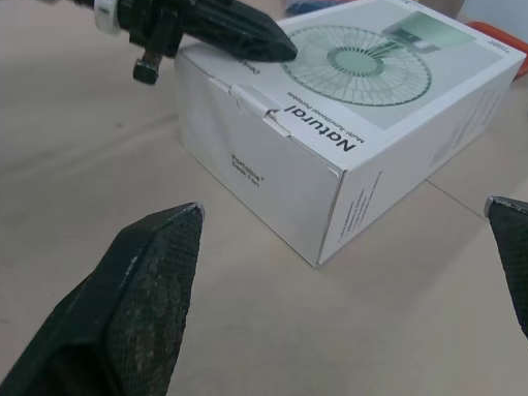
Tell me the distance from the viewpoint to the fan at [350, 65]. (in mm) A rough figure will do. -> Roughly 287 millimetres
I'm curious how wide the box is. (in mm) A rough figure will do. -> Roughly 164 millimetres
